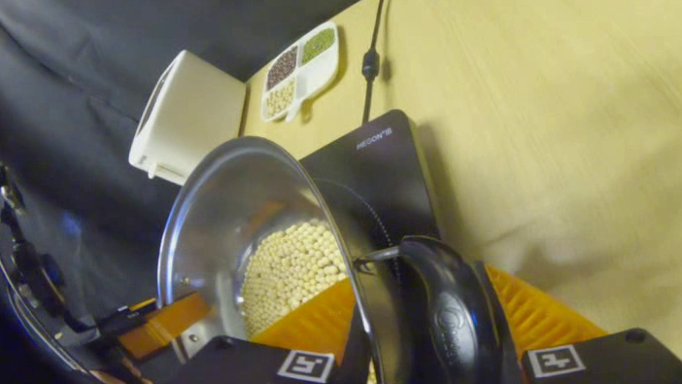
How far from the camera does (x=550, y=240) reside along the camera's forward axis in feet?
0.59

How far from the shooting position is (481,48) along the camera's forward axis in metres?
0.25

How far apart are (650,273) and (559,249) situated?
0.238 feet

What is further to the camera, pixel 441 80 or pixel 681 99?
pixel 441 80

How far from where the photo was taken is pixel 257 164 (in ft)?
0.79

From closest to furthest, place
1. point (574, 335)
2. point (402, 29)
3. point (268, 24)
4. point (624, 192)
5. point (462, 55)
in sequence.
point (574, 335) < point (624, 192) < point (462, 55) < point (402, 29) < point (268, 24)

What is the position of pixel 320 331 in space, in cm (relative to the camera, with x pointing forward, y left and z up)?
(10.5, 1.1, -5.8)

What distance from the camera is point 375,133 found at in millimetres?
235

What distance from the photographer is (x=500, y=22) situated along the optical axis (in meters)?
0.24

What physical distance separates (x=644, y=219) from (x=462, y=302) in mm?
157

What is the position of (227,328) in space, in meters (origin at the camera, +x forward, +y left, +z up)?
(0.281, 0.126, -0.160)

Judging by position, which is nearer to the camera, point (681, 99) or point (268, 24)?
point (681, 99)

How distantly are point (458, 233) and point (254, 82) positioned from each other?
1.614 feet

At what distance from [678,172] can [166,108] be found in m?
0.58

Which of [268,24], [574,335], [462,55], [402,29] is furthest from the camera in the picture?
[268,24]

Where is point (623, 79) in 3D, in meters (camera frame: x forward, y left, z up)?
(0.153, -0.217, 0.095)

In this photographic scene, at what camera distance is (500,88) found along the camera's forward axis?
0.23m

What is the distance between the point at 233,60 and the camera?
51.4 cm

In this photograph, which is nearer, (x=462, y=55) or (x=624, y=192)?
(x=624, y=192)

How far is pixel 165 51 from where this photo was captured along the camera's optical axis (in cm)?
44.1

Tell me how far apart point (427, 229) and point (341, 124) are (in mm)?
208

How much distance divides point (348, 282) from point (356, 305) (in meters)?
0.02

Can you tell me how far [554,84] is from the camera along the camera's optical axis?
197 millimetres
